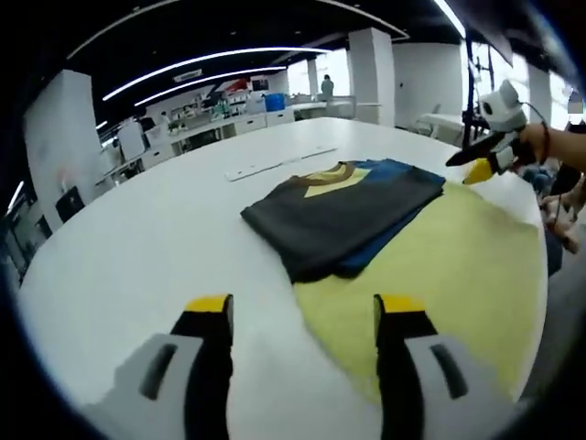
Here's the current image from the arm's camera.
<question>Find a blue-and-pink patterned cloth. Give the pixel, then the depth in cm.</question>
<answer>Blue-and-pink patterned cloth not found.</answer>
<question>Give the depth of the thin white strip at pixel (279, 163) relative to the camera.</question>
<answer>44.9cm.</answer>
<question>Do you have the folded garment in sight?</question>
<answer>Yes.</answer>
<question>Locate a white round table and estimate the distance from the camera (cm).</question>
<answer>(137, 247), 23.7cm</answer>
